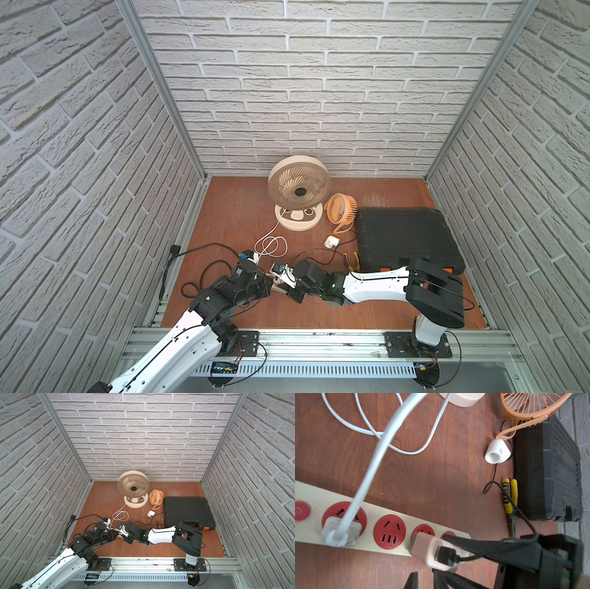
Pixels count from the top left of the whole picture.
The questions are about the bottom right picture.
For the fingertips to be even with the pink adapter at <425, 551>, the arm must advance 22 mm.
